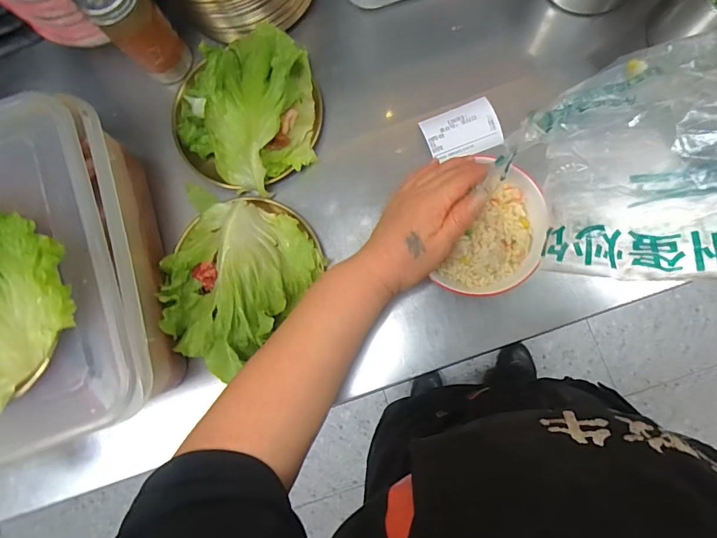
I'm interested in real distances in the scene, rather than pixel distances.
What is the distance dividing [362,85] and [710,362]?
123.5cm

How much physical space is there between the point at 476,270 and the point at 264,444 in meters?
0.238

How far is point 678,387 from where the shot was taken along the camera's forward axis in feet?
3.804

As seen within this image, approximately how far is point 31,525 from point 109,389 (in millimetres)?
1238

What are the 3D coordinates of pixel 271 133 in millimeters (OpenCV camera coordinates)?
(-88, -138, 442)

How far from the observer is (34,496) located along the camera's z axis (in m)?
0.480

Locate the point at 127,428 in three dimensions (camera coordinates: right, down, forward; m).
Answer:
(-0.265, 0.184, 0.503)

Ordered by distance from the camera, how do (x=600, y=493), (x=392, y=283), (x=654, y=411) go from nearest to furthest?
(x=600, y=493), (x=392, y=283), (x=654, y=411)

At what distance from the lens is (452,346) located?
1.468ft

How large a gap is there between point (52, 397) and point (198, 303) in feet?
0.459

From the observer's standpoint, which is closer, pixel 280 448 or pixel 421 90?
pixel 280 448

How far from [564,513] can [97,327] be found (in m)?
0.360

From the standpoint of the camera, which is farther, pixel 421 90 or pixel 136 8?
pixel 421 90

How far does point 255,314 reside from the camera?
0.431 m

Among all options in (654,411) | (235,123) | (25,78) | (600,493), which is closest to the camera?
(600,493)

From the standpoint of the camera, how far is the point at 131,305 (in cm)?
37.5

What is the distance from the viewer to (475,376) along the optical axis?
47.93 inches

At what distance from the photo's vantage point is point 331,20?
0.529 meters

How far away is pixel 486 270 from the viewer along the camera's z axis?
15.95 inches

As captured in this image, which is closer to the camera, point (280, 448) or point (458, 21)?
point (280, 448)

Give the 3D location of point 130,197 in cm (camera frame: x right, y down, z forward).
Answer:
(-22.6, -7.1, 43.8)

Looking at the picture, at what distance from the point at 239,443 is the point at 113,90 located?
466 mm

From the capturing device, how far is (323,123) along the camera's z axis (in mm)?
487
